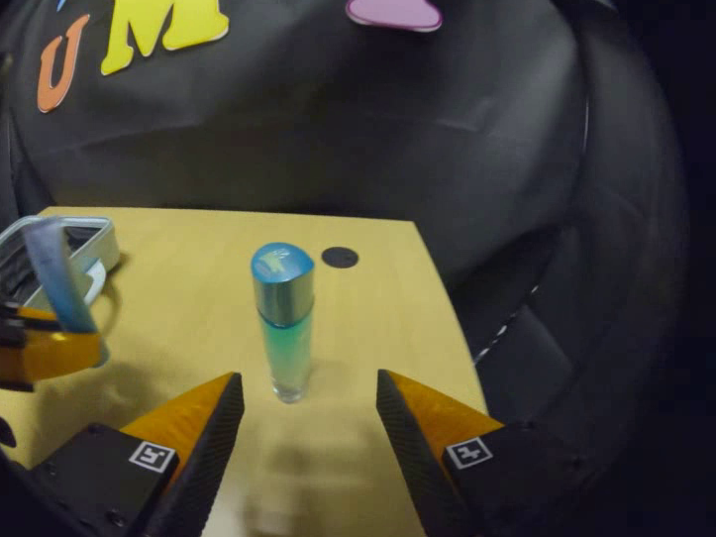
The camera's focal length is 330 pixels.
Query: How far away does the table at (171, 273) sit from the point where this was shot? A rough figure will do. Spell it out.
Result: Forty-three centimetres.
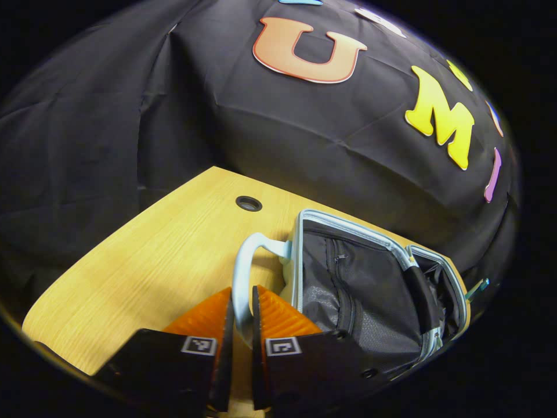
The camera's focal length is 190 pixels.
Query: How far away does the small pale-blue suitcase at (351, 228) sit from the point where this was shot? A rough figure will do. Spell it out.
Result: Twenty-nine centimetres.
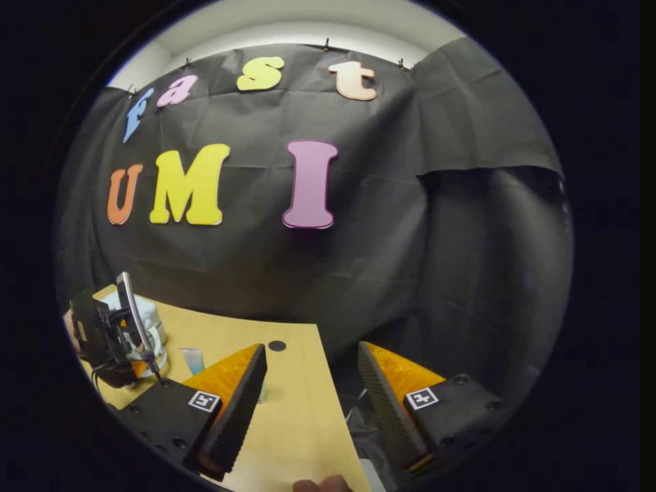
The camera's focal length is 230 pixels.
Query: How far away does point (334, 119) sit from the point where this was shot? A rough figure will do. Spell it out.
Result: Seventy centimetres.
